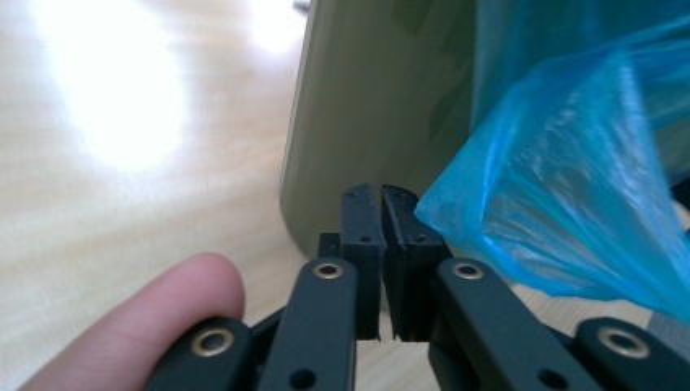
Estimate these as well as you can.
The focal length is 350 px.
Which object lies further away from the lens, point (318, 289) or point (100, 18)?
point (100, 18)
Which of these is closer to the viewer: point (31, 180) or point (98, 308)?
point (98, 308)
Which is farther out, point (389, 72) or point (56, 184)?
point (56, 184)
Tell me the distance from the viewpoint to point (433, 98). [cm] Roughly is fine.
11
